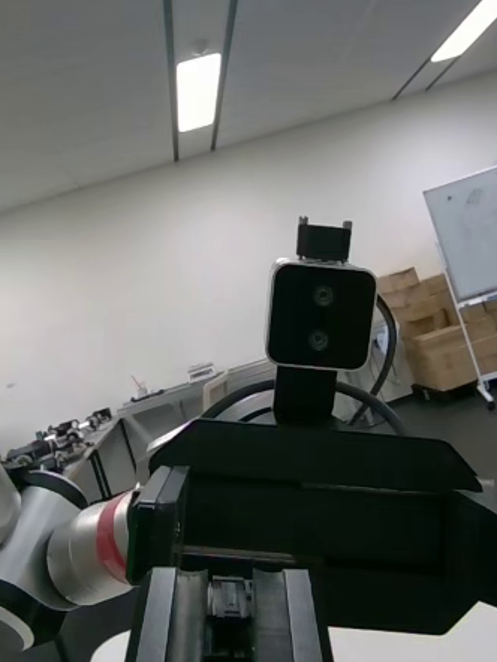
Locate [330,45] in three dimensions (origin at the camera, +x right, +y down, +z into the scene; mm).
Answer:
(515, -1802, 3623)

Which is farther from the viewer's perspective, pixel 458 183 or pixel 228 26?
pixel 458 183

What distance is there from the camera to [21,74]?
2.847 metres

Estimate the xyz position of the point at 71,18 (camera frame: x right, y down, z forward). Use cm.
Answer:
(-79.0, -139.2, 252.4)

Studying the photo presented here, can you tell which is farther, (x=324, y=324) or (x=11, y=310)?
(x=11, y=310)

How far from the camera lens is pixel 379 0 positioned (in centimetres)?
322.5

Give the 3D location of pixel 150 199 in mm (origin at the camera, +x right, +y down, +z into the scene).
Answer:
(-817, -1095, 4848)

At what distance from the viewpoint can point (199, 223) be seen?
485.8 centimetres

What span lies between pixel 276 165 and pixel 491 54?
1.931 metres

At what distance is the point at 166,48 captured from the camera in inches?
120.08

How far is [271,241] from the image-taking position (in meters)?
4.885

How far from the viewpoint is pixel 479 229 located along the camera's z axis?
4.242 m

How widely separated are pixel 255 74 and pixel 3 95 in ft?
5.167

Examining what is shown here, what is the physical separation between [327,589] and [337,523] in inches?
0.85

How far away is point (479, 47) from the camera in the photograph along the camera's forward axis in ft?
14.436

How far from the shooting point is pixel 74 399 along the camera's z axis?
15.318 ft

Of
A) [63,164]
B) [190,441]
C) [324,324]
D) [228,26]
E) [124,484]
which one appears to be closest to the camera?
[190,441]

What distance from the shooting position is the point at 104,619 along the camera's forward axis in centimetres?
280.3

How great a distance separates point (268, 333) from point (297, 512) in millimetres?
68

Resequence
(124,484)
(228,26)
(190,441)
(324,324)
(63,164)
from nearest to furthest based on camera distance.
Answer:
(190,441) → (324,324) → (228,26) → (63,164) → (124,484)

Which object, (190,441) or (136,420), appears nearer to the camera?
(190,441)

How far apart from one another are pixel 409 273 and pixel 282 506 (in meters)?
4.792

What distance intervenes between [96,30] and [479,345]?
11.261 feet
